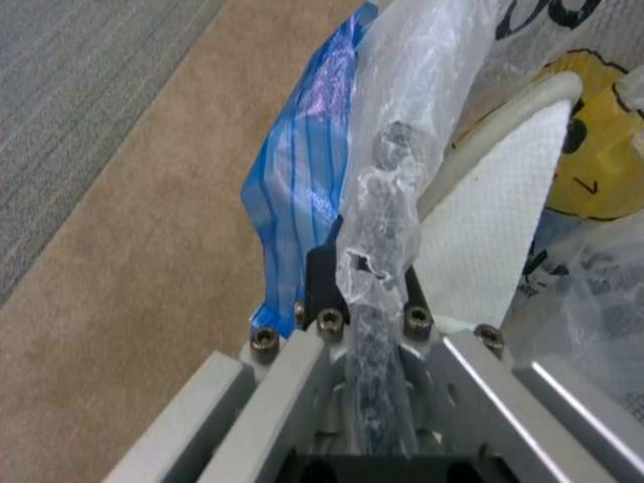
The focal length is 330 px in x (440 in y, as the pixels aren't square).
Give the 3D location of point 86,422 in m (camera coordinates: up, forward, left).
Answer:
(-0.153, 0.367, 0.266)

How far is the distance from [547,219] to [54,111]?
0.73 meters

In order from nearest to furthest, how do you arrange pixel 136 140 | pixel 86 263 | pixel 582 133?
1. pixel 582 133
2. pixel 86 263
3. pixel 136 140

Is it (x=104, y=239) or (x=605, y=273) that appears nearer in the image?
(x=605, y=273)

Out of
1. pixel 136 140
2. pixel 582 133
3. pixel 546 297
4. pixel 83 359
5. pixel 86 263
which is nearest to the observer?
pixel 582 133

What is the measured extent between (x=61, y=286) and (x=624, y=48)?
566 millimetres

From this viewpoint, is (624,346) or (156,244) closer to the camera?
(624,346)

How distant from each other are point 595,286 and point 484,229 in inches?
2.94

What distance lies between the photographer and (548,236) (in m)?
0.18

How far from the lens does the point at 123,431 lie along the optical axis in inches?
14.47

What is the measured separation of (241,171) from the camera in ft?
1.80

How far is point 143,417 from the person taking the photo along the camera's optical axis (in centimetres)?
37.7

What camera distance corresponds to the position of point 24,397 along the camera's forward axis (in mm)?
371

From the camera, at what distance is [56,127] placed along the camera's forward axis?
551 millimetres

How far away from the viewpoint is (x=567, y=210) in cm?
16.4

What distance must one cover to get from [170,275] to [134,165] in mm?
177

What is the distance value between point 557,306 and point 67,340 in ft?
1.66

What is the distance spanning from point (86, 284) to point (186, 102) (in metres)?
0.30

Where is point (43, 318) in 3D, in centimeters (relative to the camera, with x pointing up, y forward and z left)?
(-7.2, 41.1, 35.3)

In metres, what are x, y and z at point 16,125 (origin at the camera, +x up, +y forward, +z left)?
(0.150, 0.546, 0.513)

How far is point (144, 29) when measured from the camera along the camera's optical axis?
69.1 centimetres

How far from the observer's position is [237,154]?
56.6 centimetres

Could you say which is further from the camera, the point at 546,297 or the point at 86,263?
the point at 86,263
